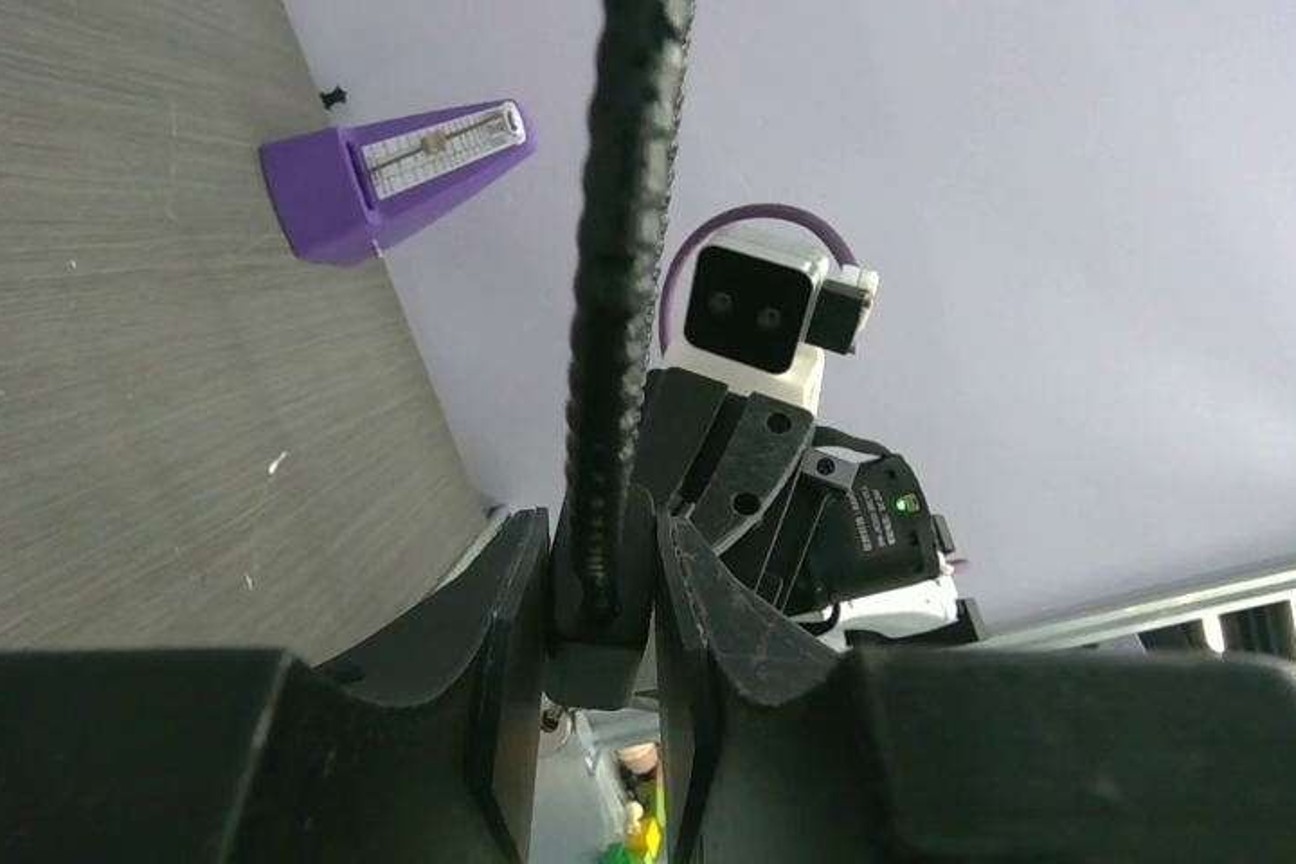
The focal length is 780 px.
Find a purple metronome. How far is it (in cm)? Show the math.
Pixel: (364, 180)
Edge pixels: (277, 212), (534, 148)
Span in pixels = √((534 − 277)² + (212 − 148)²) = 265 px
True span ≈ 20.5 cm
Distance from the camera = focal length × true span ÷ span in pixels = 780 × 20.5 ÷ 265 = 60.3 cm
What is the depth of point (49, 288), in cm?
38.1
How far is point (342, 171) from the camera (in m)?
0.59
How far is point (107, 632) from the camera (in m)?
0.36
